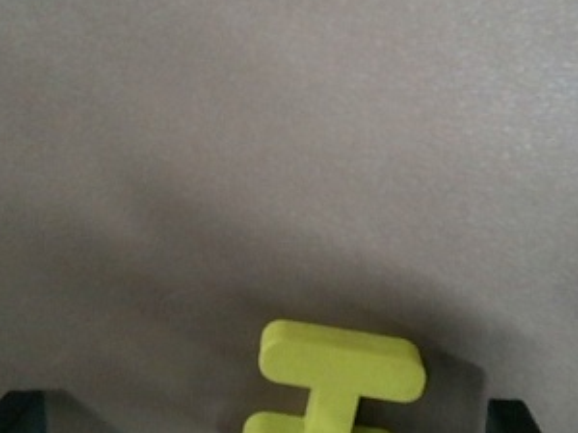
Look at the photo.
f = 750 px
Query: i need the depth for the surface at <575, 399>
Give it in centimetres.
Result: ~15.2 cm
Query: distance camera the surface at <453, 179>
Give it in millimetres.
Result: ~139 mm
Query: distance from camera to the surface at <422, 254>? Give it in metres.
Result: ~0.143 m
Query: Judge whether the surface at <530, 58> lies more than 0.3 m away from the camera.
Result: No
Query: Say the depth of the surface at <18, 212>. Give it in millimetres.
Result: ~140 mm
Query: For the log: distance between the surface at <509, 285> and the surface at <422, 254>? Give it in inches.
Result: ~0.7 in
